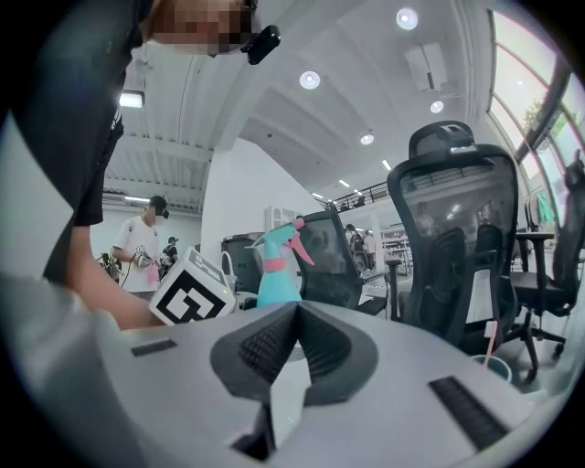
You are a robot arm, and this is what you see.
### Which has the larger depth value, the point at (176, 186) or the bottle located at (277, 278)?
I'd go with the point at (176, 186).

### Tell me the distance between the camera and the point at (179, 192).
Its depth is about 2.86 m.

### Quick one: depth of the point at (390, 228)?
Around 4.60 m.

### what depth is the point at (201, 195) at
Roughly 3.20 m from the viewpoint.

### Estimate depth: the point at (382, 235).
Roughly 4.77 m from the viewpoint.

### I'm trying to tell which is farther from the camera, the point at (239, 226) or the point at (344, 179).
I think the point at (344, 179).

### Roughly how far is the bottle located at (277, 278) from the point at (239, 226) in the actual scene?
About 2.59 m apart.

